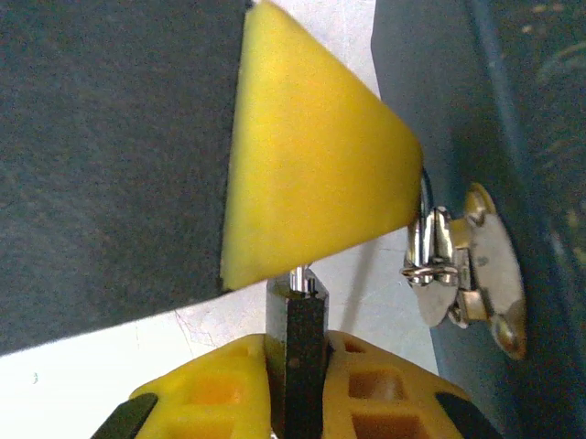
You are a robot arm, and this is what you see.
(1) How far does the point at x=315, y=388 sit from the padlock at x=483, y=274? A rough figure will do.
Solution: Approximately 0.04 m
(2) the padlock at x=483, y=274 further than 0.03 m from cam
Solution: Yes
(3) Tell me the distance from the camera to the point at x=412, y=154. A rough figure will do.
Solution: Approximately 0.06 m
